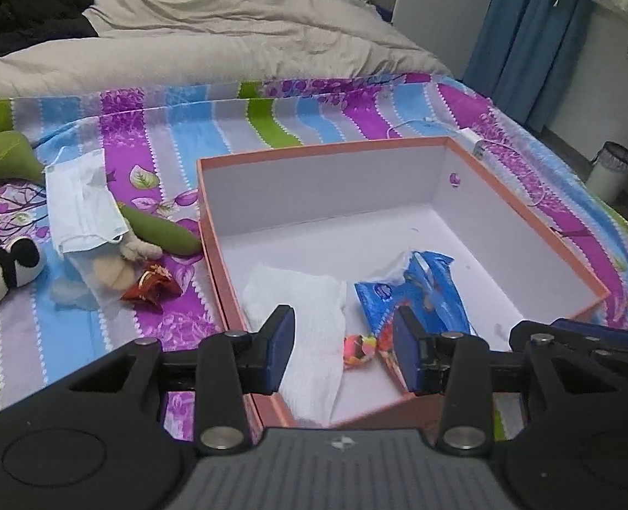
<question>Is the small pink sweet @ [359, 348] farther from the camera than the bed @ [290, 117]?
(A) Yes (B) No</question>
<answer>(B)</answer>
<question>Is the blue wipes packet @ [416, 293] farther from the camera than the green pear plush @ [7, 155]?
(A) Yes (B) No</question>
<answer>(B)</answer>
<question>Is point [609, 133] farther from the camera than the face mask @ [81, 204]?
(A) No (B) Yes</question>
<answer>(B)</answer>
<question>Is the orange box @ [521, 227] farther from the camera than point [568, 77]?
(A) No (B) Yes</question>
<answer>(A)</answer>
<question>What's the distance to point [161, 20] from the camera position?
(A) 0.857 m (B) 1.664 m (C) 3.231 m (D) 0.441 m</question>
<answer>(A)</answer>
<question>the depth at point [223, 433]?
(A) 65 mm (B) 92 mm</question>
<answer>(A)</answer>
